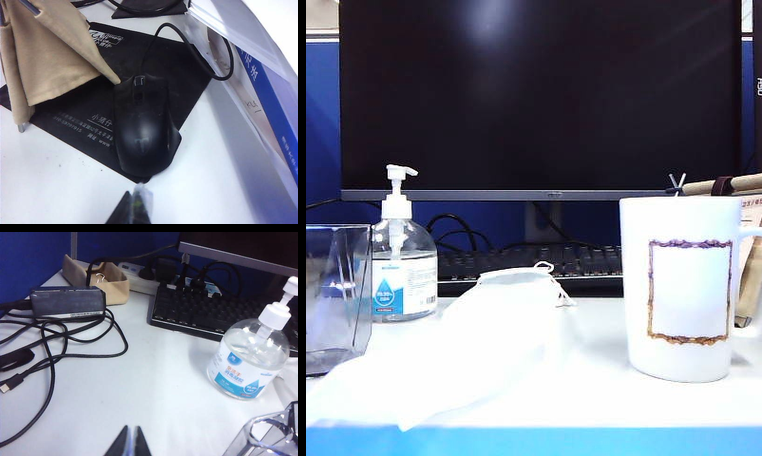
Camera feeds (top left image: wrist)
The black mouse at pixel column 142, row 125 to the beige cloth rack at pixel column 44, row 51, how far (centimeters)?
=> 11.3
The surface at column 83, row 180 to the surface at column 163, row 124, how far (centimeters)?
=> 9.1
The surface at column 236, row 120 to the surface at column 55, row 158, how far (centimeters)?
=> 18.8
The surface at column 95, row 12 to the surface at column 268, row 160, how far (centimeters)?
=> 39.3
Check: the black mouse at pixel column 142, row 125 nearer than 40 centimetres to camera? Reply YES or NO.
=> YES.
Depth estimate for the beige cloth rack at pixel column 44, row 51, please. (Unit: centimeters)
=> 19.6
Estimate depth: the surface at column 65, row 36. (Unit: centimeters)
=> 18.9
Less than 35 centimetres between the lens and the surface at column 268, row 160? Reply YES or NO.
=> YES.
